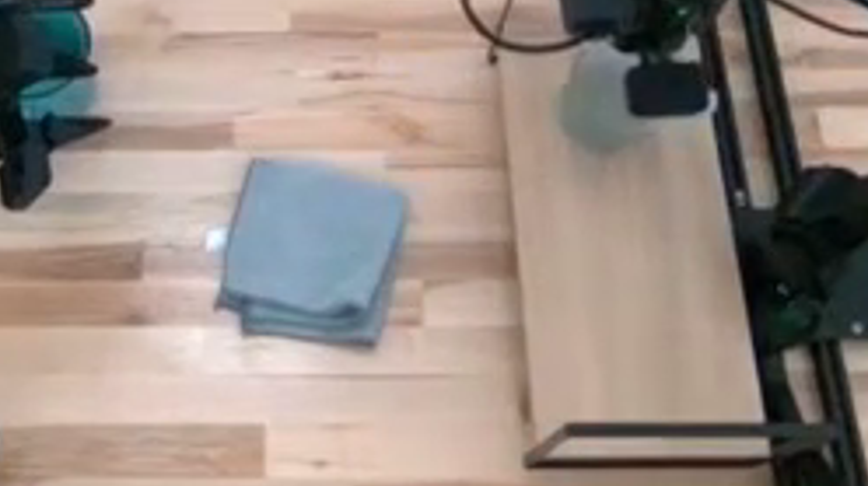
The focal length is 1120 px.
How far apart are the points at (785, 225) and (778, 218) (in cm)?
0.8
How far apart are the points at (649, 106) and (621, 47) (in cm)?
6.4
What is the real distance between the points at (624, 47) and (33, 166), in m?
0.480
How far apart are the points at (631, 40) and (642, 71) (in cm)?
4.7
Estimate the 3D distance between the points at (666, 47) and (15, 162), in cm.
51.2
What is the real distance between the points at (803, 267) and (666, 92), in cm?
20.3
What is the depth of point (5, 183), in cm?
83.1
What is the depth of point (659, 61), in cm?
87.2
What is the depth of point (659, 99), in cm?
86.3
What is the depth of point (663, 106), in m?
0.866
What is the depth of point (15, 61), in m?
0.793
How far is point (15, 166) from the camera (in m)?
0.818
